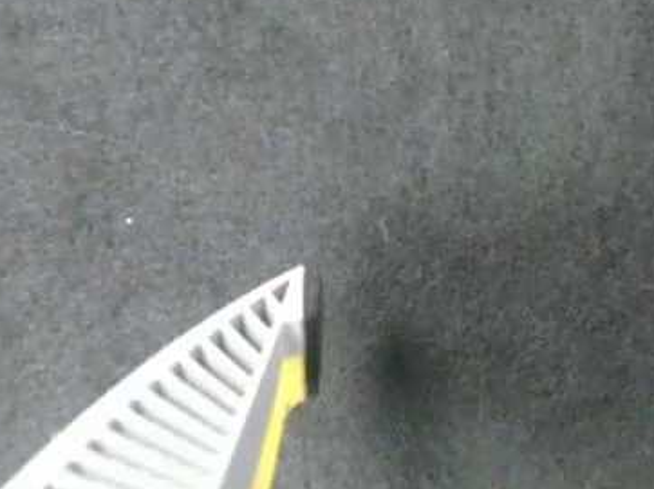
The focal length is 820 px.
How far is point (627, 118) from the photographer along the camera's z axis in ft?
0.456

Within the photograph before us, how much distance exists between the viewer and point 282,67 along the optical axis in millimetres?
145

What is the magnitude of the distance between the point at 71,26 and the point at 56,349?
58mm

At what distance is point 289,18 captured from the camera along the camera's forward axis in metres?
0.145

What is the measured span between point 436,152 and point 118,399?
7.0cm

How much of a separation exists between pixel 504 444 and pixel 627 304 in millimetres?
32

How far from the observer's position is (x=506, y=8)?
0.141 meters

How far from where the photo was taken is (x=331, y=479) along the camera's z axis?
0.144m

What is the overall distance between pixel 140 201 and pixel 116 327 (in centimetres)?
2.2

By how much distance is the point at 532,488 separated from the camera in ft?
0.462

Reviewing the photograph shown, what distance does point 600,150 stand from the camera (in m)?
0.140

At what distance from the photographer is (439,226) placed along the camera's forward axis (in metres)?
0.142

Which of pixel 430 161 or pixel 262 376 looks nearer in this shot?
pixel 262 376

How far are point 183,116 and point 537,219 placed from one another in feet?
0.214

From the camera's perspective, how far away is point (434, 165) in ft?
0.467

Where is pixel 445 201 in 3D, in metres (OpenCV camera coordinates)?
(0.021, -0.008, 0.142)

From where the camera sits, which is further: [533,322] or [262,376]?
[533,322]

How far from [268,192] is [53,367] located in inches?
1.91

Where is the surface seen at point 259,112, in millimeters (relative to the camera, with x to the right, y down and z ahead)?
(-12, -24, 145)

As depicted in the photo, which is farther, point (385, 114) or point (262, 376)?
point (385, 114)

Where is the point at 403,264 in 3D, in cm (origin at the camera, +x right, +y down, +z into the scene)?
(1.3, 0.3, 14.3)
